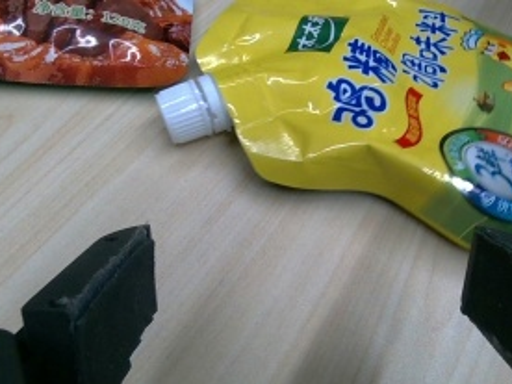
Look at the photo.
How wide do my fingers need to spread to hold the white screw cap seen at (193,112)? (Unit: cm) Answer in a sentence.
To grasp the white screw cap seen at (193,112), the gripper must open about 2.2 cm.
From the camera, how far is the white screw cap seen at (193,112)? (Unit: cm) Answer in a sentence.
The distance from the camera to the white screw cap seen at (193,112) comes out to 14.6 cm.
